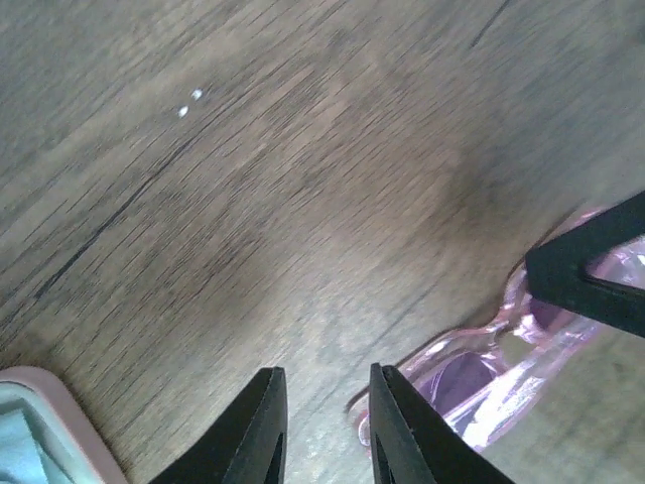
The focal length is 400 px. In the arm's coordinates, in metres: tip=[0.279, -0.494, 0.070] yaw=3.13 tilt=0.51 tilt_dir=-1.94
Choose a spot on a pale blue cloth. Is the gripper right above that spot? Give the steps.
Pale blue cloth: at (25, 464)
Where the gripper would land: (300, 342)
Offset right in the image ≈ -0.087 m
Offset up in the image ≈ -0.031 m
Image right, in the arm's axes = (cos(yaw), sin(yaw)) = (cos(3.13), sin(3.13)) = (-1.000, 0.012)
Image up, in the arm's axes = (-sin(yaw), cos(yaw)) = (-0.012, -1.000)
Move = offset right · image right + offset up · image up = -0.087 · (-1.000, 0.012) + (-0.031) · (-0.012, -1.000) = (0.087, 0.030) m
Target = tip + move = (0.279, -0.494) + (0.087, 0.030) = (0.366, -0.464) m
Distance to move = √(0.087² + 0.030²) = 0.092 m
Lined up (within 0.02 m)? 0.092 ≥ 0.02, so no
